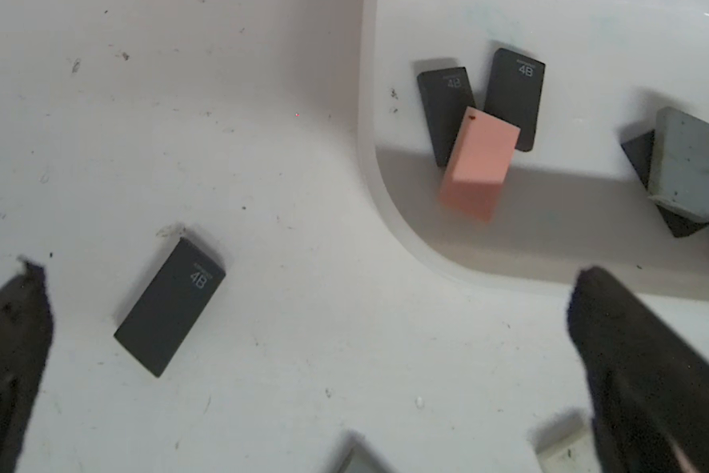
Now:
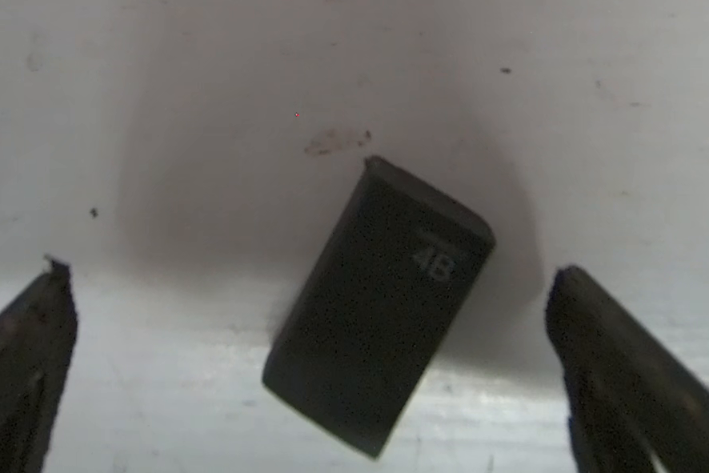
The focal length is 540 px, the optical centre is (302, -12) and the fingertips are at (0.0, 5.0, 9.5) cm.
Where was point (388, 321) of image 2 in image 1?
[175, 308]
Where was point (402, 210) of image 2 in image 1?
[189, 254]
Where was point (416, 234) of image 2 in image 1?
[193, 265]
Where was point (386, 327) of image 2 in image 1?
[173, 311]
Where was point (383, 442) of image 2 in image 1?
[163, 369]
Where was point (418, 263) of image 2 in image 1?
[191, 279]
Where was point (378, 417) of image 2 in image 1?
[163, 356]
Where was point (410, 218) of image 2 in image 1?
[191, 258]
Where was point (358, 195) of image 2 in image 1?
[173, 251]
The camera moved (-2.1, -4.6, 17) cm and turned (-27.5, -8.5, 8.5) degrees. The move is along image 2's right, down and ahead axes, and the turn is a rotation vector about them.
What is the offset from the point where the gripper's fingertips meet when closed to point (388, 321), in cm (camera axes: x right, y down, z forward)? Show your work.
Match in image 1: (175, 308)
Lens distortion: small
With the camera's turn undone = (175, 308) rotated by (27.5, 8.5, -8.5) degrees = (293, 22)
Shift in y = 22 - 321 = -299 px
Pixels from centre = 22 - (-12) = 34 px
Depth = (focal length * move down - pixels from centre * move ahead) / shift = (540 * (-4.6) - 34 * 17) / (-299) = (-2484 - 578) / (-299) = -3062 / (-299) = 10.2 cm
Right of the camera ~ 1.6 cm
Down from the camera ~ 5.9 cm
Offset = (right, down, depth) - fingertips = (1.6, 5.9, 10.2) - (0.0, 5.0, 9.5) = (1.6, 0.9, 0.7) cm
Between the fingers? maybe
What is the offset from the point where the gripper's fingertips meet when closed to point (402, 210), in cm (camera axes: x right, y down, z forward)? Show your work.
Match in image 1: (189, 254)
Lens distortion: small, but non-square pixels can throw off triangulation
Depth by eye ~ 9.6 cm
Right of the camera ~ 1.8 cm
Down from the camera ~ 3.7 cm
Offset = (right, down, depth) - fingertips = (1.8, 3.7, 9.6) - (0.0, 5.0, 9.5) = (1.8, -1.3, 0.1) cm
Between the fingers? maybe
